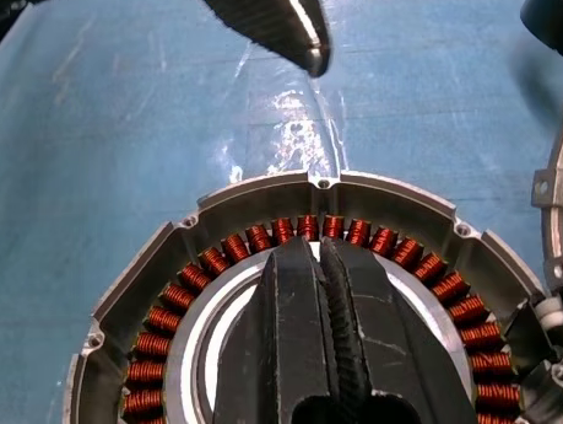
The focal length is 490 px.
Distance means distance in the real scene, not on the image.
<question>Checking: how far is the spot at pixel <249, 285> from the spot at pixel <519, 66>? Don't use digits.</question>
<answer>fourteen centimetres</answer>
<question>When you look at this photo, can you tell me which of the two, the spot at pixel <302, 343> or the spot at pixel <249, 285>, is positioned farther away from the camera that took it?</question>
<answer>the spot at pixel <249, 285></answer>
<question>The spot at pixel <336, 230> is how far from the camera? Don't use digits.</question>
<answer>twelve centimetres</answer>
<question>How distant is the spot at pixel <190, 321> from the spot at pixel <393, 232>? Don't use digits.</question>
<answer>five centimetres</answer>
